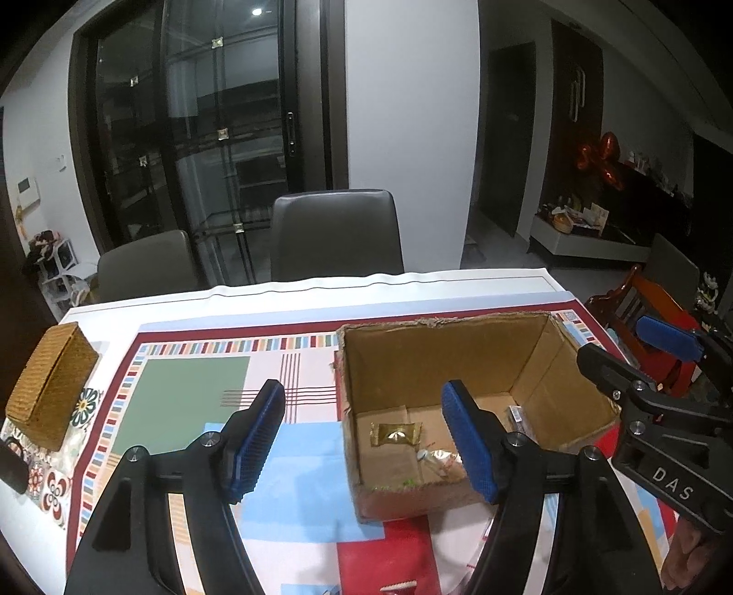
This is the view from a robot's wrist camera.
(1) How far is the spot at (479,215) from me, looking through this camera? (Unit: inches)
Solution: 118.1 inches
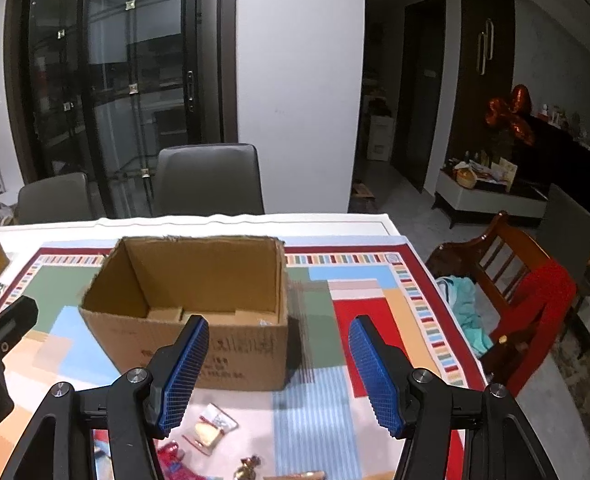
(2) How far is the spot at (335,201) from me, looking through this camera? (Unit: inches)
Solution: 60.4 inches
